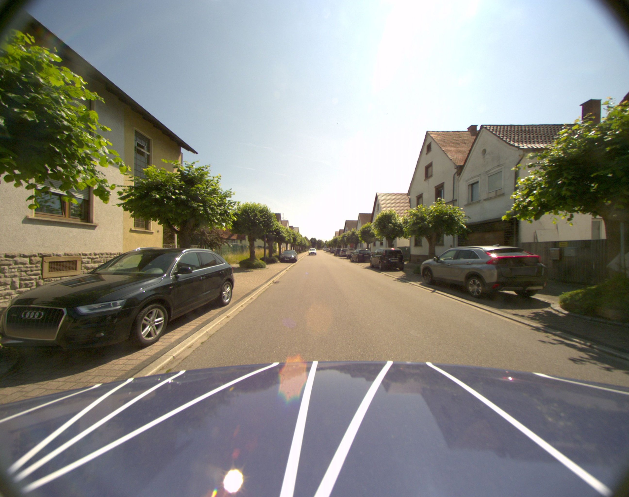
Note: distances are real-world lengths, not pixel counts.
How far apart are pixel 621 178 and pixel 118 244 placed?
47.5ft

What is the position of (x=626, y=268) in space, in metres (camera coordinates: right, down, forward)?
(6.33, 0.36, 4.50)

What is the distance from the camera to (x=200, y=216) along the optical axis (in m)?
7.26

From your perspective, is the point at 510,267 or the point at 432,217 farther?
the point at 432,217

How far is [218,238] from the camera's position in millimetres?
16290

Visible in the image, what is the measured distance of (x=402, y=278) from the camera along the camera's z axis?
12.5 m

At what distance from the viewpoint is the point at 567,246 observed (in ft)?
29.6

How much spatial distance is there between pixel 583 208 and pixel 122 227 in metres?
14.8

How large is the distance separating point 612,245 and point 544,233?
7591 millimetres

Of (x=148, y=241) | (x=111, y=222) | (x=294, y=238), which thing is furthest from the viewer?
(x=294, y=238)

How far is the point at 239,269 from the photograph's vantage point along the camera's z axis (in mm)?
16744

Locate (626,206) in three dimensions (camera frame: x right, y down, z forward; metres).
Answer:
(6.22, -0.88, 4.42)

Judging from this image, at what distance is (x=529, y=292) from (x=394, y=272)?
941cm

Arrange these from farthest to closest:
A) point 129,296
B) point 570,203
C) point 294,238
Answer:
1. point 294,238
2. point 570,203
3. point 129,296

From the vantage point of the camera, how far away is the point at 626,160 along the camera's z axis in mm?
4319

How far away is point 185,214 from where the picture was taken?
23.0ft

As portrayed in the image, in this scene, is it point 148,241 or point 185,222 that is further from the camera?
point 148,241

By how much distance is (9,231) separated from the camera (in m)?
5.71

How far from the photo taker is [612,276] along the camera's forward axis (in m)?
4.97

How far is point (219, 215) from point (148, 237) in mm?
5253

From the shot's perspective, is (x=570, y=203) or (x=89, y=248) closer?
(x=570, y=203)

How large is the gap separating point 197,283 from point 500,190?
15.4m

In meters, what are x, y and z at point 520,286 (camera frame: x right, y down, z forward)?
(5.76, 1.00, 6.22)
